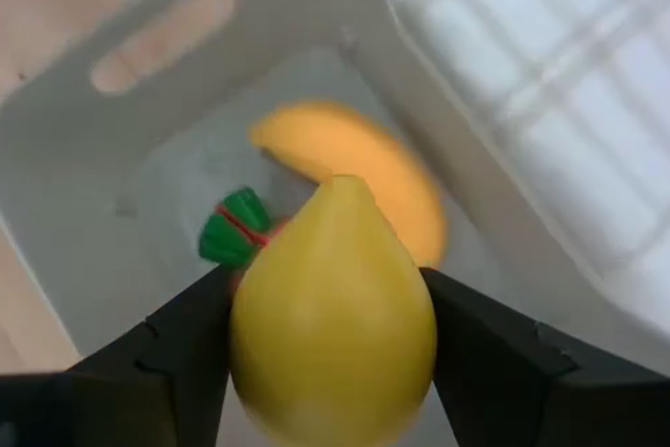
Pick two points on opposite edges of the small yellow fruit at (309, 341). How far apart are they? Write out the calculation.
True size ≈ 4.3 cm
Edges: (237, 386), (419, 273)
Size in the image = √((419 − 237)² + (386 − 273)²) = 214 px
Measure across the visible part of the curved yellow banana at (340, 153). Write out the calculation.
True size ≈ 7.9 cm
Edges: (279, 108), (445, 230)
Size in the image = √((445 − 279)² + (230 − 108)²) = 206 px
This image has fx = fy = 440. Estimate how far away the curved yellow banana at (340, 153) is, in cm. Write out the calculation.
Depth = focal length × true size / size in the image = 440 × 7.9 / 206 = 16.9 cm
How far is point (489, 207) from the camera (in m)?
0.162
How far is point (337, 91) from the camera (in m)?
0.192
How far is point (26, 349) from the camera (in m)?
0.204
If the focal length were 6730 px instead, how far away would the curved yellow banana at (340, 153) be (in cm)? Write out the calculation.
Depth = focal length × true size / size in the image = 6730 × 7.9 / 206 = 258.1 cm
